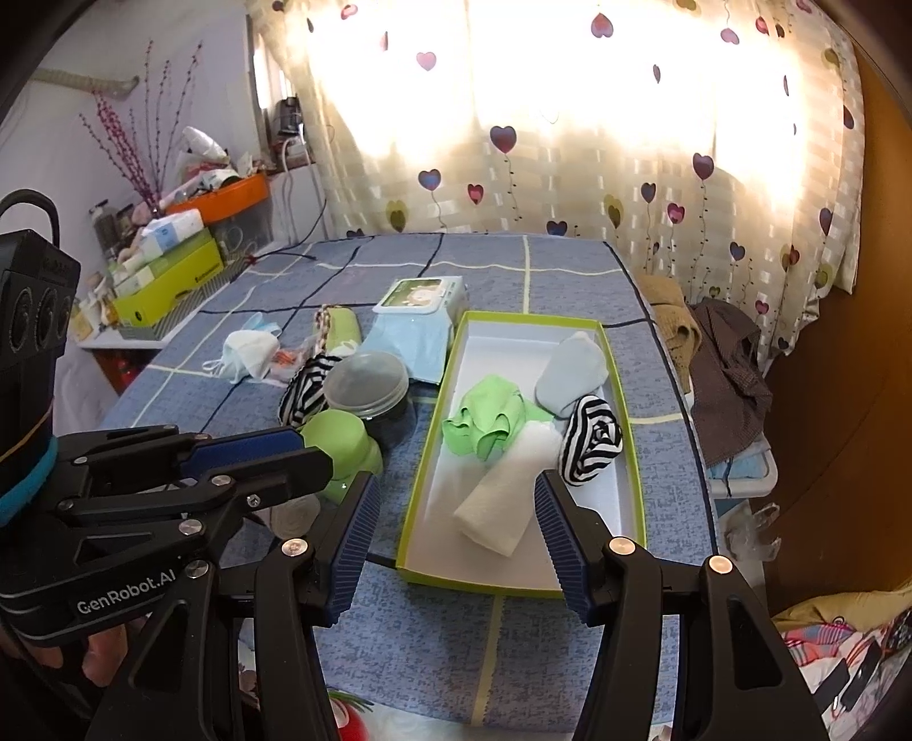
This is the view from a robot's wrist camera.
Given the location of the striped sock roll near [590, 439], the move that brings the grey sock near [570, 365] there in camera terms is 1mm right, 57mm down and 46mm back.
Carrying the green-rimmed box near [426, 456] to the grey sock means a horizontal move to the right in the frame.
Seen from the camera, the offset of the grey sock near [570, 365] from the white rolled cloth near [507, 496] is 63mm right, 92mm up and 61mm forward.
